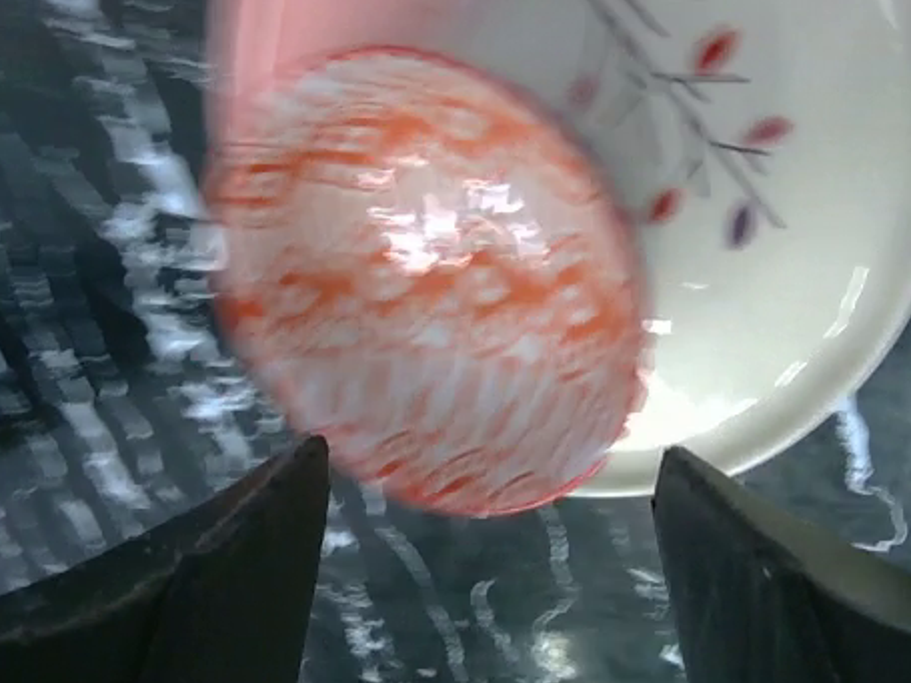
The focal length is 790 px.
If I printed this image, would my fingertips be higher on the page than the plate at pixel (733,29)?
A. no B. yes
A
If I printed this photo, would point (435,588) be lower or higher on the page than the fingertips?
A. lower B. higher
A
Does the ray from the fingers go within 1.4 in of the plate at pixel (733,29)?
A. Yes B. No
B
